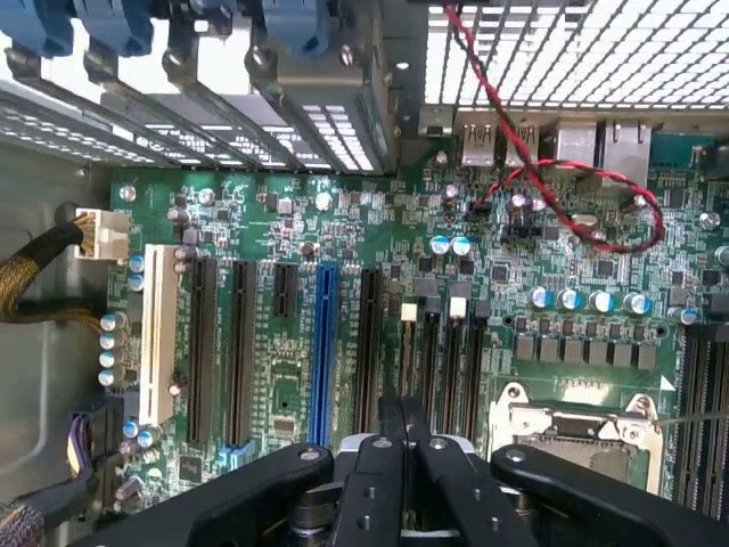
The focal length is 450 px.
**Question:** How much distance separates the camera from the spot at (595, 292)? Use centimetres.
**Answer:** 20 centimetres

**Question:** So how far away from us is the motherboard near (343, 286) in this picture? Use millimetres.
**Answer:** 212 millimetres

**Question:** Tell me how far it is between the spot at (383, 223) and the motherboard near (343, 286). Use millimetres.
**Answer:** 35 millimetres

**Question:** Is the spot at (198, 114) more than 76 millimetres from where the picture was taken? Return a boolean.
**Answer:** true

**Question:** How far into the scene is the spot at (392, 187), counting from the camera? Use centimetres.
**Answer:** 21 centimetres

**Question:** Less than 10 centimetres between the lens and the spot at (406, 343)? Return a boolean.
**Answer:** false

